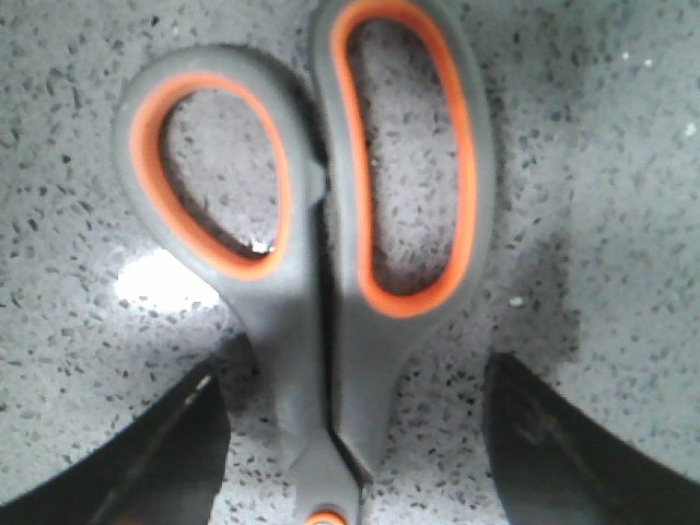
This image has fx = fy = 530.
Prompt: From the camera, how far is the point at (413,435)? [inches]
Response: 5.2 in.

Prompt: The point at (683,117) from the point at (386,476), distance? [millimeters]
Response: 108 mm.

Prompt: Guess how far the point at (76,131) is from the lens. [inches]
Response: 4.8 in.

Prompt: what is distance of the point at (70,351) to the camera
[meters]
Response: 0.129 m.

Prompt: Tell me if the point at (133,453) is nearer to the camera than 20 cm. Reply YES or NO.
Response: YES.

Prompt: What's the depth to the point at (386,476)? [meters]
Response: 0.133 m.

